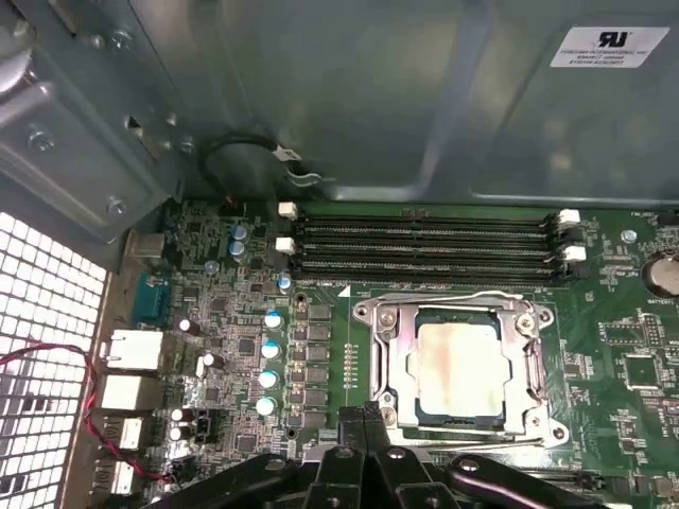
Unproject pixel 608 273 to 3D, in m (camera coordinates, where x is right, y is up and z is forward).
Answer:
(0.145, -0.008, 0.223)

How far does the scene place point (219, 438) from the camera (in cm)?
19.9

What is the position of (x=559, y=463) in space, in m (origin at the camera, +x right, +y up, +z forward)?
(0.103, -0.095, 0.193)

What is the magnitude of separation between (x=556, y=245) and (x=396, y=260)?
3.28 inches

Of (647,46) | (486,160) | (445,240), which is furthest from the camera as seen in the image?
(445,240)

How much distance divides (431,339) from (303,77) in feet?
0.432

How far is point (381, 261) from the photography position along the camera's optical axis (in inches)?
8.89

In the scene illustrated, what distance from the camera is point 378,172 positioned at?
218mm

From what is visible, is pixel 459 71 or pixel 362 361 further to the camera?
pixel 362 361

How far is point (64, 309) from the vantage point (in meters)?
0.161

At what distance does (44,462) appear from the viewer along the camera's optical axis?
6.01 inches

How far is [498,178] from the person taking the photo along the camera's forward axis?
215mm

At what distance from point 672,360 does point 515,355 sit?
0.267ft

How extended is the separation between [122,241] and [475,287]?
0.179 m

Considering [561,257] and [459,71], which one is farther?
[561,257]

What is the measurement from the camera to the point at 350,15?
0.425ft

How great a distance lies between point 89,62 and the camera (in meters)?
0.128

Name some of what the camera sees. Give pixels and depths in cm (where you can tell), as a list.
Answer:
- chip (458, 366): 20.1 cm
- shiny metal cover (530, 366): 20.3 cm
- thin wire lever (445, 298)
- green circuit board (626, 372): 20.6 cm
